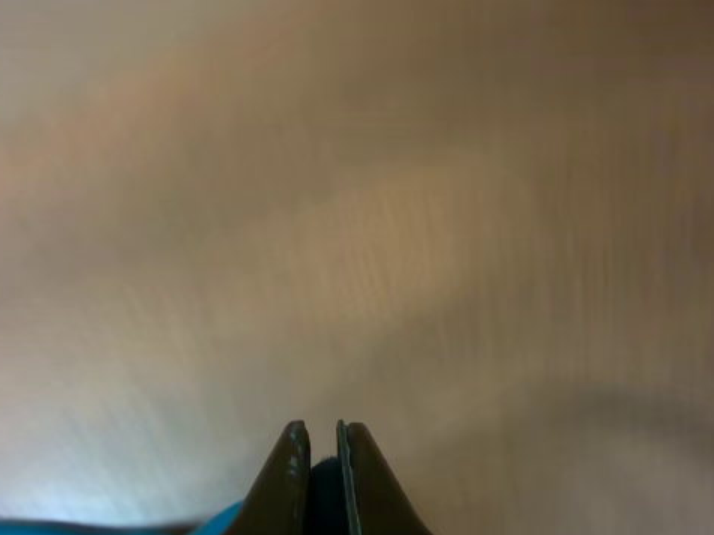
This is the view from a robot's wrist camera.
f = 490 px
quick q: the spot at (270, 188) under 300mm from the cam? yes
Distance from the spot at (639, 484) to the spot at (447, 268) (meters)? 0.082m
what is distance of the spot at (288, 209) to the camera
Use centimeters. 19.6cm
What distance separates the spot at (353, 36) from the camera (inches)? 8.9in
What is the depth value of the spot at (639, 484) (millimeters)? 133mm
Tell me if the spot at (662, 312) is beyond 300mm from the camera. no
